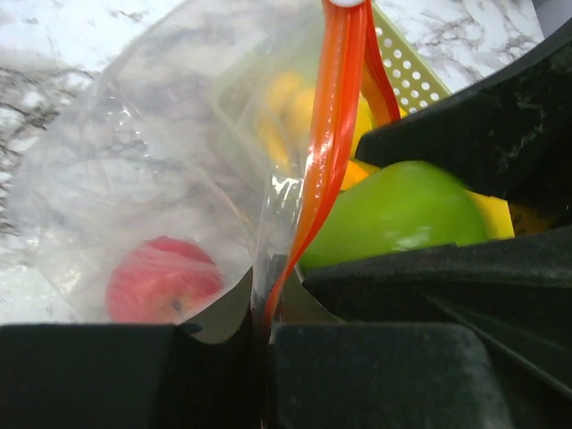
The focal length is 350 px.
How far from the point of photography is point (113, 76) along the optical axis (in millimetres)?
317

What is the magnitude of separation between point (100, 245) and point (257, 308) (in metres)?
0.248

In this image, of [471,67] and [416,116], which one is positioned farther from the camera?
[471,67]

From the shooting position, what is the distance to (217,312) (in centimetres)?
8.5

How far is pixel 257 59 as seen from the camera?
1.202 ft

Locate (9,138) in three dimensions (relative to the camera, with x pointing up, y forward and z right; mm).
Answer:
(64, 274, -222)

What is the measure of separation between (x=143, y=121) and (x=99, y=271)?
14.1 centimetres

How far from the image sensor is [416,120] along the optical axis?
6.15 inches

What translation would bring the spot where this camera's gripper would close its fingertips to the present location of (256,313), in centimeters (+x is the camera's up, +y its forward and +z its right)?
(-0.5, -6.3, -0.1)

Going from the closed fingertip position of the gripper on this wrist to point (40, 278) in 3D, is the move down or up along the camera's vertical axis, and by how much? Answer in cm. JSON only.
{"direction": "down", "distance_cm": 2.7}

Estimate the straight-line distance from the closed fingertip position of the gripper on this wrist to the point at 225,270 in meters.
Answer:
0.170

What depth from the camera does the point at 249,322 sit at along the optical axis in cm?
8.2

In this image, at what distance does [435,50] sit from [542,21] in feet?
0.998

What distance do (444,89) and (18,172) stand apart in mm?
394

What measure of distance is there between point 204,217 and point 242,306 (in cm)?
24.3

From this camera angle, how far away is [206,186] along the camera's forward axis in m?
0.331

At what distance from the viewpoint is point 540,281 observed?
7.3 cm

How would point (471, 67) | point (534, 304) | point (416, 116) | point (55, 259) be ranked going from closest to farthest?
1. point (534, 304)
2. point (416, 116)
3. point (55, 259)
4. point (471, 67)

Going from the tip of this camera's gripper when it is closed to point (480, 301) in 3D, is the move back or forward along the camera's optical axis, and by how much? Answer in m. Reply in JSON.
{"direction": "back", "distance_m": 0.065}

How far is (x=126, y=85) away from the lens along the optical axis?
32.5 cm

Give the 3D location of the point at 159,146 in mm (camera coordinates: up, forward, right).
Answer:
(68, 324, -120)

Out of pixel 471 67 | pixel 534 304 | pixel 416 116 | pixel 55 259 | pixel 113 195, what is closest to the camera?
pixel 534 304

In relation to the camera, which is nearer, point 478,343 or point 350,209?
point 478,343

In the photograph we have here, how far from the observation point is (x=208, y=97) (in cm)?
35.2

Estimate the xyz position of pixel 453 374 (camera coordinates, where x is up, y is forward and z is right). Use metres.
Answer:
(-0.013, 0.030, 0.014)

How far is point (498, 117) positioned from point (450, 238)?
0.061 meters

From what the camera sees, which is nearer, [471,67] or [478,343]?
[478,343]
